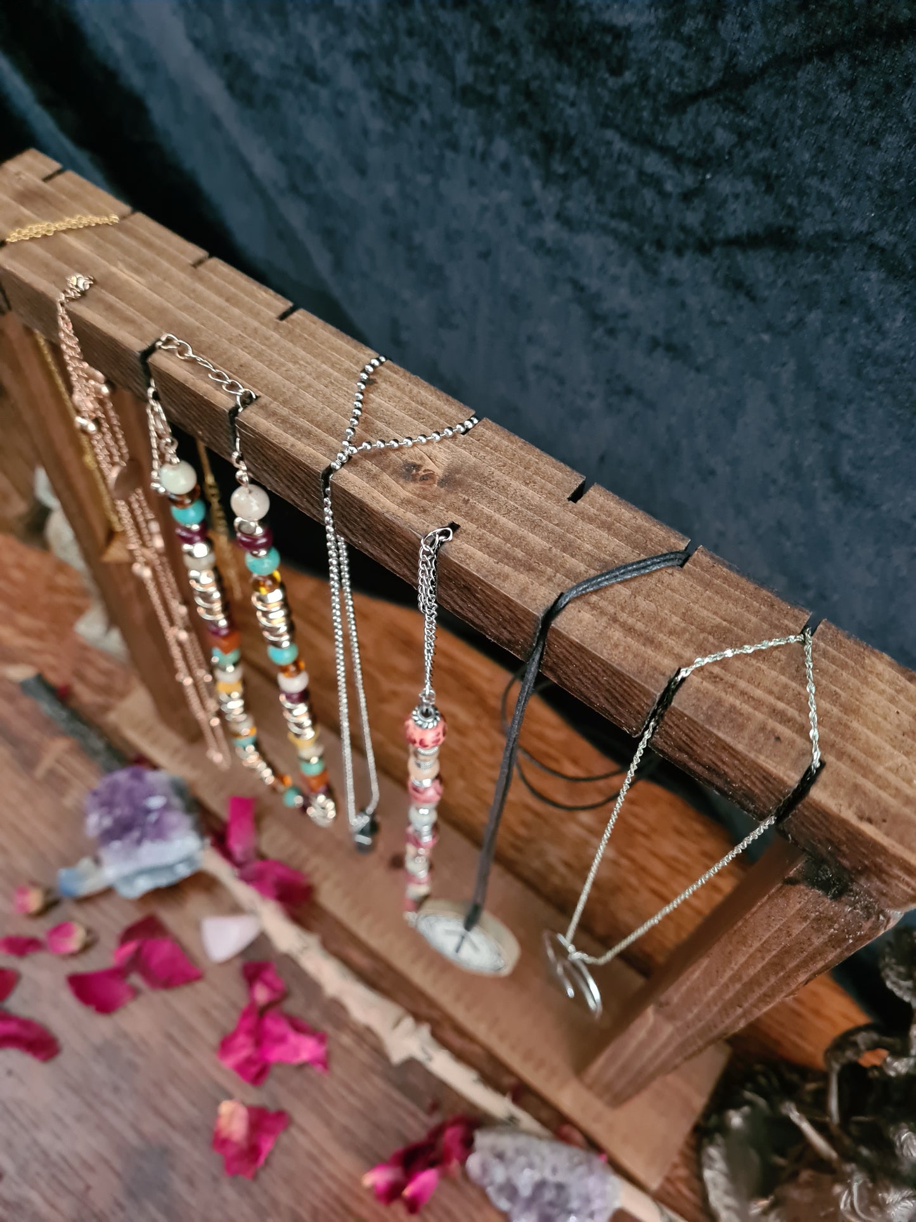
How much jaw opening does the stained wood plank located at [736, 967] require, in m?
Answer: I'd put it at 0.039 m.
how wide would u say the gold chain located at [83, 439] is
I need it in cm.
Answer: Around 0.2 cm, I'd say.
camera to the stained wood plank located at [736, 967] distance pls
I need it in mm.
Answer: The camera is 389 mm from the stained wood plank located at [736, 967].
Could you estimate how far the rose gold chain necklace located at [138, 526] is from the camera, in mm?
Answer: Depth: 492 mm.
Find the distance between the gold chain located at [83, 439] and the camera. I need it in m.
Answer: That's 0.475 m.
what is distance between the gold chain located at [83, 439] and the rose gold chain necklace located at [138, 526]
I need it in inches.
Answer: My estimate is 1.8 in.
